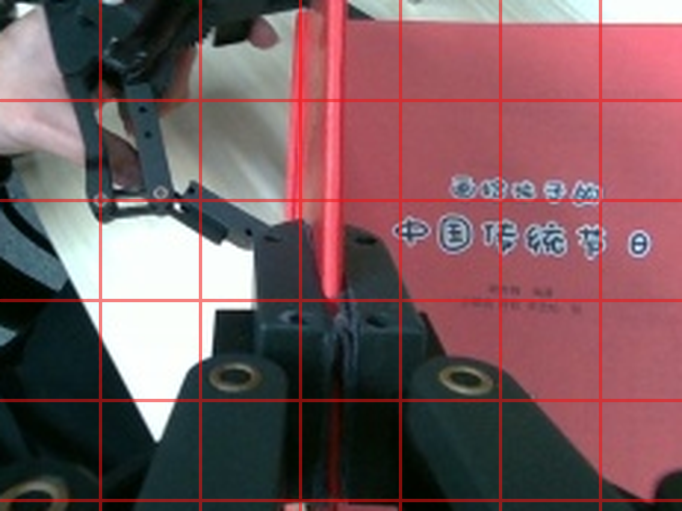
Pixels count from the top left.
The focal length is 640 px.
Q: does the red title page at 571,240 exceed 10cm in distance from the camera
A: Yes.
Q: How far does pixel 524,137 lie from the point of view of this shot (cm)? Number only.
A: 26.3
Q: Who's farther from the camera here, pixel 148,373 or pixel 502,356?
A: pixel 148,373
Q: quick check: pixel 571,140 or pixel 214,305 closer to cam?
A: pixel 571,140
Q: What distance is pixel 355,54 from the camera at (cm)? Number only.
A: 26.3
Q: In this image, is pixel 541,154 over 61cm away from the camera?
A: No.
